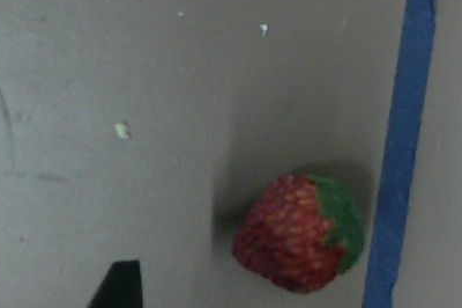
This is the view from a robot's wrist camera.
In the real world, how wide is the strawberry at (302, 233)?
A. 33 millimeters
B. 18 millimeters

A. 33 millimeters

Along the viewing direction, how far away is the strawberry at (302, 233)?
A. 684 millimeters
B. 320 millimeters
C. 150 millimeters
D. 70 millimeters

C. 150 millimeters

